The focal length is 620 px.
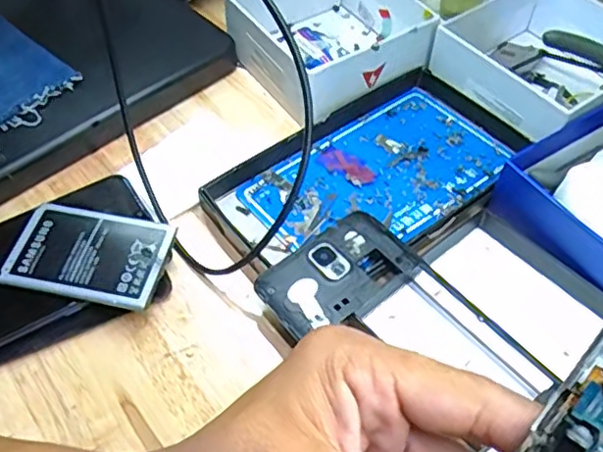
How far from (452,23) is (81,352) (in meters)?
0.30

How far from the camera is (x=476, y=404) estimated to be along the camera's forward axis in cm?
16.8

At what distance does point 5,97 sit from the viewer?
0.38m

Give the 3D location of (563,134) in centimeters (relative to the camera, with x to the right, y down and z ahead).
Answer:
(14.2, -4.9, 34.9)

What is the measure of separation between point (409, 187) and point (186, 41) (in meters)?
0.22

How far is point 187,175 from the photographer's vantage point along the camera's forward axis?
41.2cm

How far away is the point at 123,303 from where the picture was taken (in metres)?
0.30

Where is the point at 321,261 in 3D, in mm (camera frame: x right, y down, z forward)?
(10, 17, 308)

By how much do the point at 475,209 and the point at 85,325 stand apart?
214mm

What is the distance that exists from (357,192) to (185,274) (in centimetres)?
10.8

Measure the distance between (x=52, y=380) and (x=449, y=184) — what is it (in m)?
0.24

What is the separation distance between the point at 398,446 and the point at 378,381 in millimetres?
24

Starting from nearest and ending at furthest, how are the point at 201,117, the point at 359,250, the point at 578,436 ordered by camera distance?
the point at 578,436, the point at 359,250, the point at 201,117

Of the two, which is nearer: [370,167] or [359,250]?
[359,250]

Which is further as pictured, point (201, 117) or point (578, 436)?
point (201, 117)

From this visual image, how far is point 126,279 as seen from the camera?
0.31 metres

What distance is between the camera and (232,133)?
43.0 cm

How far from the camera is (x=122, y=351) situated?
304 millimetres

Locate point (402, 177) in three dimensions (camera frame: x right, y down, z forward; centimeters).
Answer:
(5.9, -2.8, 36.7)

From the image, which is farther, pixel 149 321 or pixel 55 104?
pixel 55 104

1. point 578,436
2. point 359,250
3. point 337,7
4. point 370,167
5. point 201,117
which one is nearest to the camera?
point 578,436

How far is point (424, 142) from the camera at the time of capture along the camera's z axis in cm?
38.6

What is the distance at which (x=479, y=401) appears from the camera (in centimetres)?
16.8
